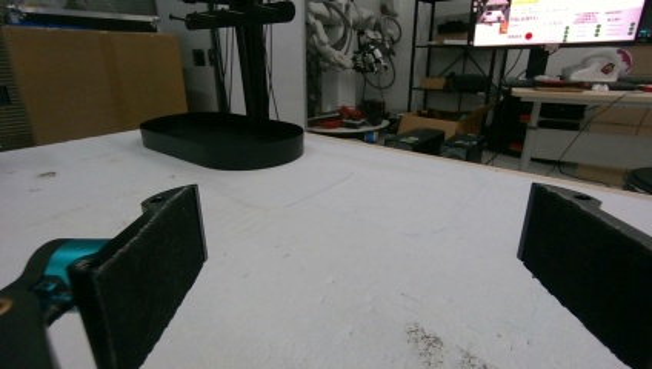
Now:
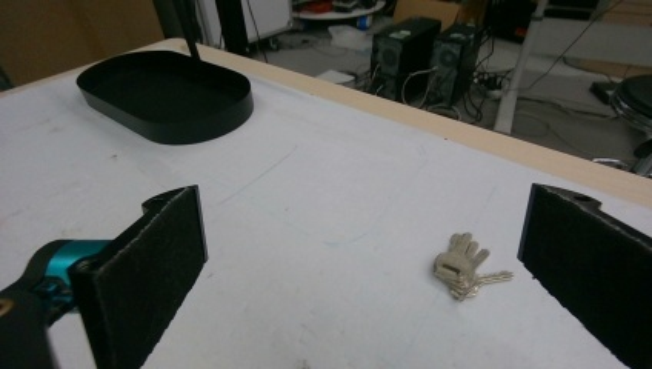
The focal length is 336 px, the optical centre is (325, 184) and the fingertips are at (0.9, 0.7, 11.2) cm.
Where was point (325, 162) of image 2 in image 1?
[384, 182]
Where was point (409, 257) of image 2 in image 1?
[499, 244]
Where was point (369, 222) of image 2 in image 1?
[445, 220]
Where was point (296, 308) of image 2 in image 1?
[390, 280]
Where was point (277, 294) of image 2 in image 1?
[365, 270]
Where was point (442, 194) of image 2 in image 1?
[511, 203]
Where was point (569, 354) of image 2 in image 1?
out of view
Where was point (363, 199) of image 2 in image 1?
[432, 205]
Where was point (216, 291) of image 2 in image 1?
[296, 267]
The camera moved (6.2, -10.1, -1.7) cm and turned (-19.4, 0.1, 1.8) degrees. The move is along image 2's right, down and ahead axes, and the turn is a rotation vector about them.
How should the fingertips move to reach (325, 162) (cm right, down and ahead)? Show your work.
In image 1: (384, 182)
Lens distortion: small
Without the rotation = (384, 182) rotated by (19.4, -0.1, -1.8) degrees = (385, 61)
Shift in y = 61 - 162 = -101 px
Pixels from centre = 61 - 184 = -123 px
Depth = (focal length × move down - pixels from centre × move ahead) / shift = (336 × (-10.1) - (-123) × (-1.7)) / (-101) = (-3393.6 - 209.1) / (-101) = -3602.7 / (-101) = 35.7 cm
Right of the camera = (x - centre x) × depth / focal length = (325 - 325) × 35.7 / 336 = 0.0 cm
Down from the camera = (y - centre y) × depth / focal length = (162 - 184) × 35.7 / 336 = -2.3 cm
From the fingertips = (right, down, depth) - fingertips = (0.0, -2.3, 35.7) - (0.9, 0.7, 11.2) = (-0.9, -3.0, 24.5) cm
Would closing now pinch that exact spot? no
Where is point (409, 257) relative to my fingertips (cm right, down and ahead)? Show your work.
In image 1: (499, 244)
Lens distortion: small
Without the rotation = (499, 244) rotated by (19.4, -0.1, -1.8) degrees = (498, 124)
Shift in y = 124 - 257 = -133 px
Pixels from centre = 124 - 184 = -60 px
Depth = (focal length × move down - pixels from centre × move ahead) / shift = (336 × (-10.1) - (-60) × (-1.7)) / (-133) = (-3393.6 - 102) / (-133) = -3495.6 / (-133) = 26.3 cm
Right of the camera = (x - centre x) × depth / focal length = (409 - 325) × 26.3 / 336 = 6.6 cm
Down from the camera = (y - centre y) × depth / focal length = (257 - 184) × 26.3 / 336 = 5.7 cm
From the fingertips = (right, down, depth) - fingertips = (6.6, 5.7, 26.3) - (0.9, 0.7, 11.2) = (5.7, 5.0, 15.1) cm
Would closing now pinch that exact spot? no
